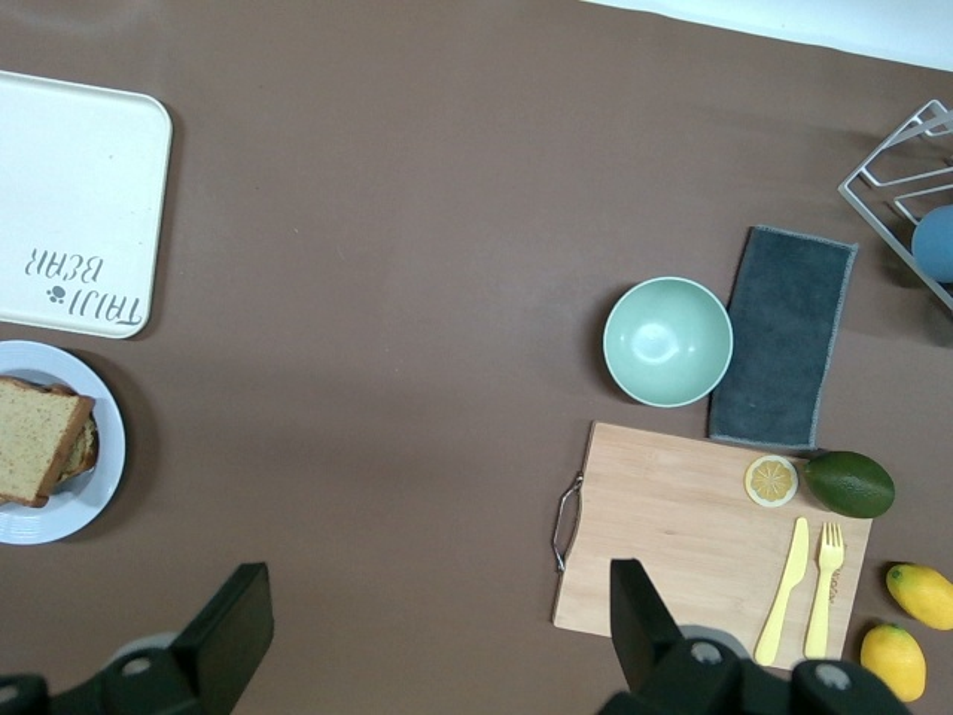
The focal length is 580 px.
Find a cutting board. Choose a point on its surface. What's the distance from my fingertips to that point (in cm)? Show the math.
Where the fingertips would meet: at (441, 569), depth: about 16.4 cm
Cutting board: at (663, 499), depth: about 63.5 cm
Ahead = object depth - fingertip depth = 63.5 - 16.4 = 47.1 cm
Right of the fingertips: about 21.3 cm
Down from the fingertips: about 9.5 cm
Total distance = sqrt(ahead^2 + right^2 + down^2) = sqrt(47.1^2 + 21.3^2 + 9.5^2) = 52.6 cm
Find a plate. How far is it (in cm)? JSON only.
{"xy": [84, 495], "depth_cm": 62.1}
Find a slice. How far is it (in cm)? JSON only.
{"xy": [40, 420], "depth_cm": 58.1}
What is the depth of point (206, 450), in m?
0.64
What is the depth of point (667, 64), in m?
0.62
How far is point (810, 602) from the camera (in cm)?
63.9
